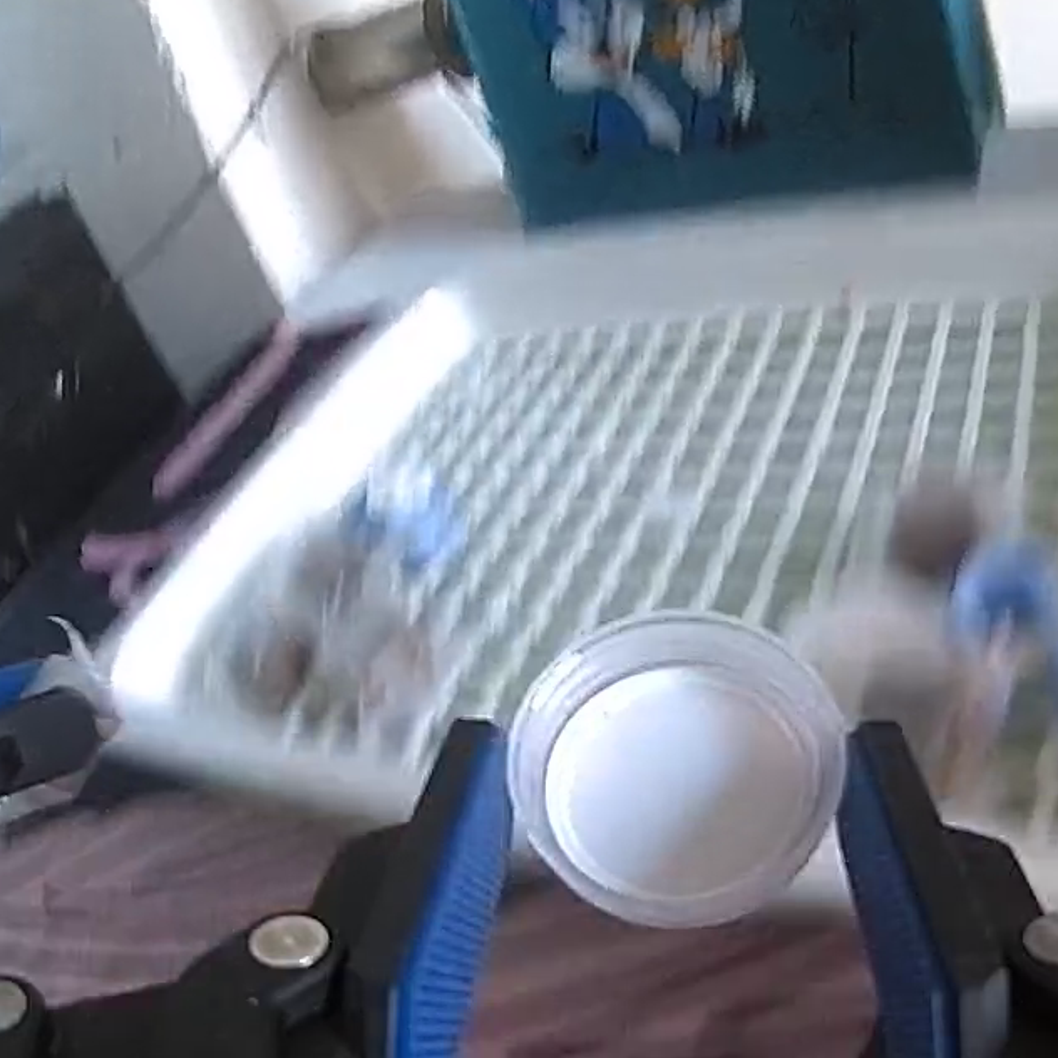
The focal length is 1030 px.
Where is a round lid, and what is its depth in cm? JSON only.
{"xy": [673, 750], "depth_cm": 12.8}
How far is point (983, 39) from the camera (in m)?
0.488
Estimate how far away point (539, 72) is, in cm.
50.8
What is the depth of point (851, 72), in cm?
45.8
